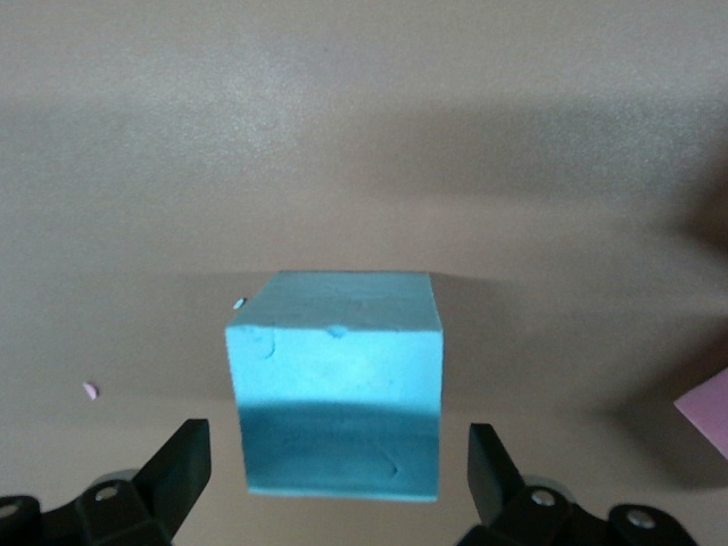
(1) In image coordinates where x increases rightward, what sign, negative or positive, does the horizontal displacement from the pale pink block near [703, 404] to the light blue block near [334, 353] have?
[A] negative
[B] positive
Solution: A
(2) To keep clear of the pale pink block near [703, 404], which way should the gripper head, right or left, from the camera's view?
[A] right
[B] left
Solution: B
